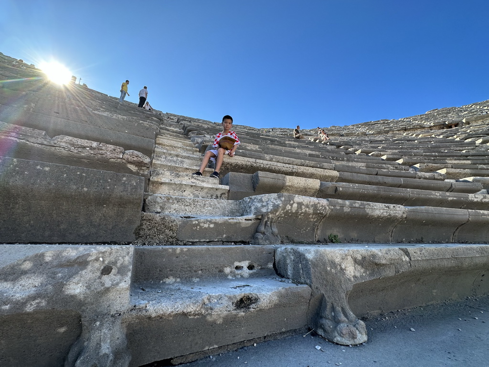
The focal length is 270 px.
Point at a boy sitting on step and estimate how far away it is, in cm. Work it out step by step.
Location: (220, 149)
Edges: (201, 175), (232, 118)
Size in pixels = sqrt((232 - 201)**2 + (175 - 118)**2) = 65 px
Real size ~ 73.7 cm
Distance from the camera = focal length * real size / size in pixels = 270 * 73.7 / 65 = 306.1 cm
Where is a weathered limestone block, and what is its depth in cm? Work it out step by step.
Location: (338, 283)
Edges: (277, 269), (406, 267)
Size in pixels = sqrt((406 - 277)**2 + (269 - 267)**2) = 129 px
Real size ~ 73.1 cm
Distance from the camera = focal length * real size / size in pixels = 270 * 73.1 / 129 = 153.0 cm
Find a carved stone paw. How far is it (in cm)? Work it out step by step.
Location: (341, 326)
Edges: (319, 318), (366, 337)
Size in pixels = sqrt((366 - 319)**2 + (337 - 318)**2) = 51 px
Real size ~ 26.6 cm
Distance from the camera = focal length * real size / size in pixels = 270 * 26.6 / 51 = 140.8 cm
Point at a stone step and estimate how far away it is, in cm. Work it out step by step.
Location: (187, 185)
Edges: (149, 181), (228, 189)
Size in pixels = sqrt((228 - 149)**2 + (189 - 181)**2) = 79 px
Real size ~ 69.0 cm
Distance from the camera = focal length * real size / size in pixels = 270 * 69.0 / 79 = 235.8 cm
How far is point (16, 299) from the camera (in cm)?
104.0
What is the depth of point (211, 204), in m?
2.116
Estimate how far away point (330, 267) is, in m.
1.552
